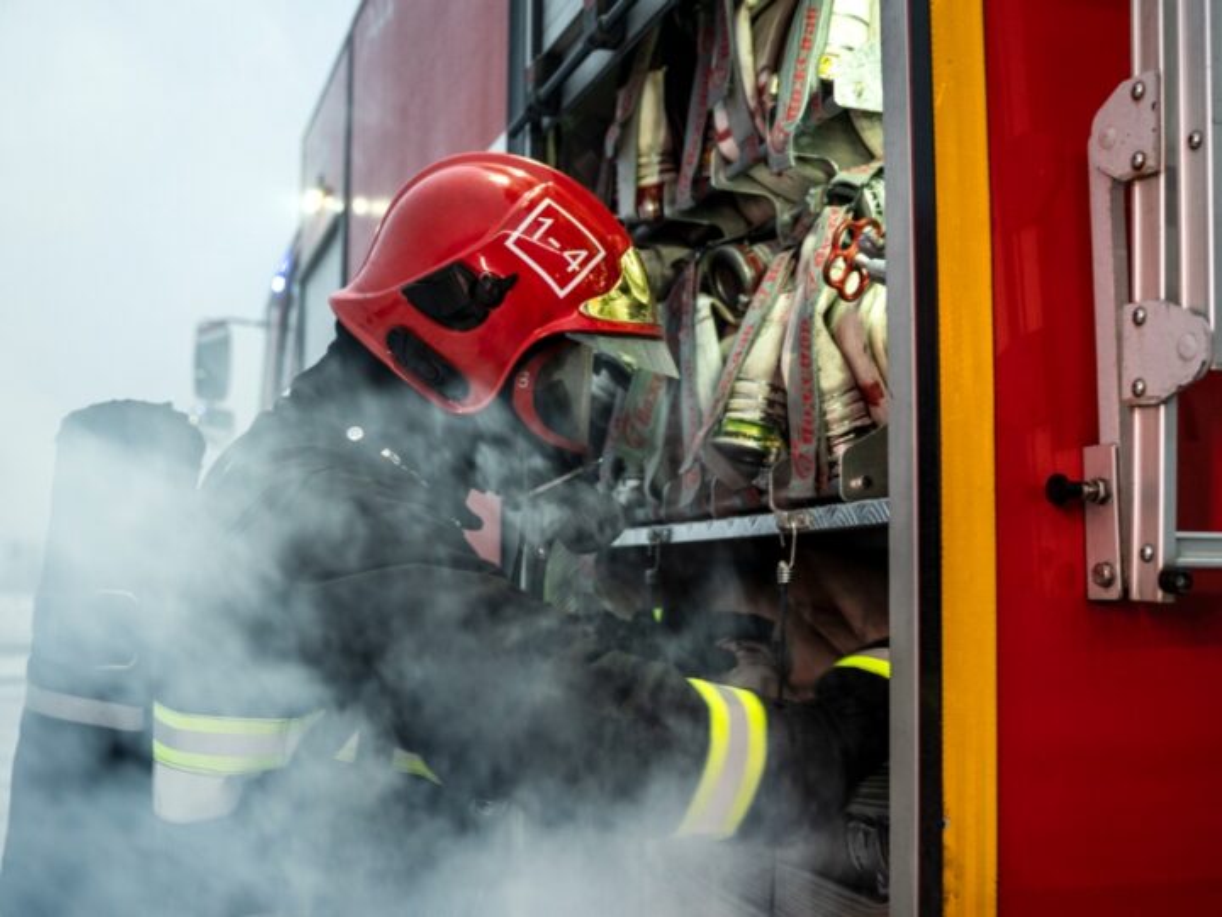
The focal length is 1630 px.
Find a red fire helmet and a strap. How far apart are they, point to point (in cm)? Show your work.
Red fire helmet: pixel (498, 279), depth ≈ 159.9 cm
Strap: pixel (803, 381), depth ≈ 163.6 cm
Difference in the image plane ≈ 32.0 cm
Depth difference = 163.6 - 159.9 = 3.7 cm
Straight-line distance = √(difference in the image plane² + depth difference²) = √(32.0² + 3.7²) = 32.2 cm
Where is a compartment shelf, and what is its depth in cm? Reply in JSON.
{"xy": [761, 525], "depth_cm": 166.0}
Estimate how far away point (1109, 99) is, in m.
1.250
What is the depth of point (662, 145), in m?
2.015
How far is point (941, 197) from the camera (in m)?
1.236
